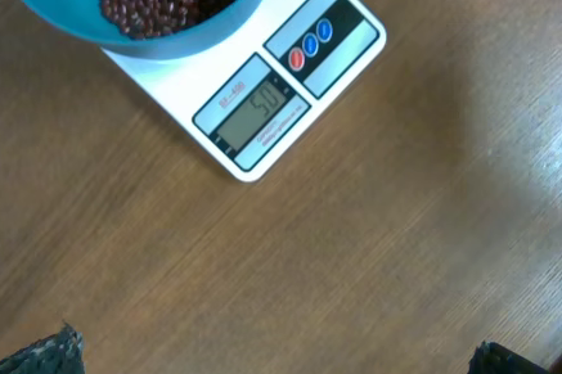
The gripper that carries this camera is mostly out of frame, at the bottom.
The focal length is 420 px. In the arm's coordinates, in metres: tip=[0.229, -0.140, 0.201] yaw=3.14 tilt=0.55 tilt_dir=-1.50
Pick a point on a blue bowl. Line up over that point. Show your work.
Blue bowl: pixel (63, 1)
Going straight down, the gripper lands at: (293, 286)
Offset right in the picture: about -0.140 m
Offset up in the picture: about 0.176 m
Picture right, in the arm's axes = (cos(yaw), sin(yaw)) = (cos(3.14), sin(3.14)) = (-1.000, 0.002)
Picture up, in the arm's axes = (-sin(yaw), cos(yaw)) = (-0.002, -1.000)
Move = offset right * picture right + offset up * picture up = -0.140 * (-1.000, 0.002) + 0.176 * (-0.002, -1.000) = (0.140, -0.176) m
Target = tip + move = (0.229, -0.140) + (0.140, -0.176) = (0.369, -0.316) m
Length of the move = sqrt(0.140^2 + (-0.176)^2) = 0.225 m
Already lined up (within 0.02 m)? 0.225 >= 0.02, so no
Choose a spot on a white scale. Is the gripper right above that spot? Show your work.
White scale: pixel (248, 91)
Going straight down, the gripper lands at: (293, 286)
Offset right in the picture: about -0.032 m
Offset up in the picture: about 0.138 m
Picture right, in the arm's axes = (cos(yaw), sin(yaw)) = (cos(3.14), sin(3.14)) = (-1.000, 0.002)
Picture up, in the arm's axes = (-sin(yaw), cos(yaw)) = (-0.002, -1.000)
Move = offset right * picture right + offset up * picture up = -0.032 * (-1.000, 0.002) + 0.138 * (-0.002, -1.000) = (0.032, -0.138) m
Target = tip + move = (0.229, -0.140) + (0.032, -0.138) = (0.261, -0.278) m
Length of the move = sqrt(0.032^2 + (-0.138)^2) = 0.142 m
Lined up (within 0.02 m)? 0.142 >= 0.02, so no
